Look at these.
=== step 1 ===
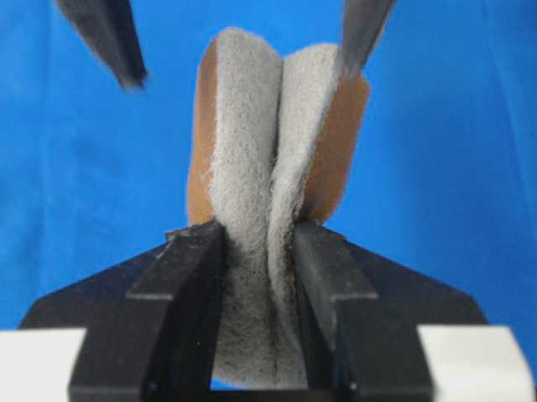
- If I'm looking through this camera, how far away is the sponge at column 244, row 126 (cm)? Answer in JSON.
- {"estimate_cm": 14.6}
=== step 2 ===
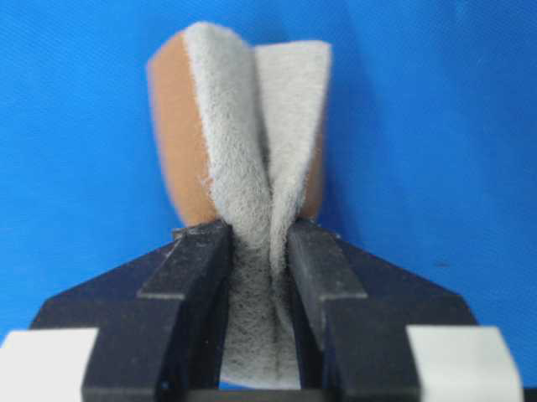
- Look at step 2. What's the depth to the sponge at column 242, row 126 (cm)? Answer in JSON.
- {"estimate_cm": 14.7}
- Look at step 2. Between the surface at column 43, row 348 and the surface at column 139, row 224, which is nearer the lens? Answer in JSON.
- {"estimate": "surface at column 43, row 348"}
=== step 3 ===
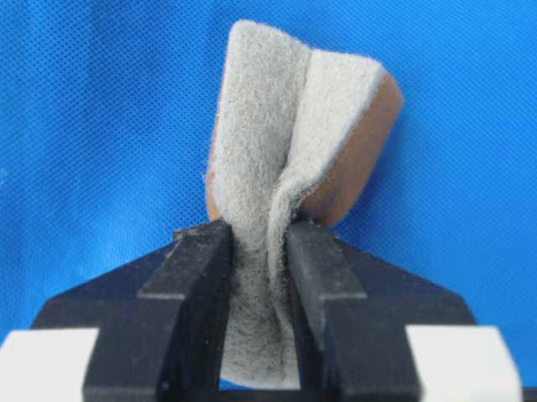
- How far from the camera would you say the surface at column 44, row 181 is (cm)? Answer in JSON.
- {"estimate_cm": 14.2}
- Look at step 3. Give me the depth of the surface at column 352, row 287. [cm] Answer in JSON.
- {"estimate_cm": 8.6}
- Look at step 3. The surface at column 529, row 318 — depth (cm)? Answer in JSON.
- {"estimate_cm": 14.6}
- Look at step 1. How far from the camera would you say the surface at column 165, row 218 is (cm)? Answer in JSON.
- {"estimate_cm": 31.4}
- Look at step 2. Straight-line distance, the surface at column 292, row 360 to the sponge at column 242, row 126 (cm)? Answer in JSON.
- {"estimate_cm": 6.8}
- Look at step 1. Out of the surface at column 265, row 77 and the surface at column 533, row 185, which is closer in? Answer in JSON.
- {"estimate": "surface at column 265, row 77"}
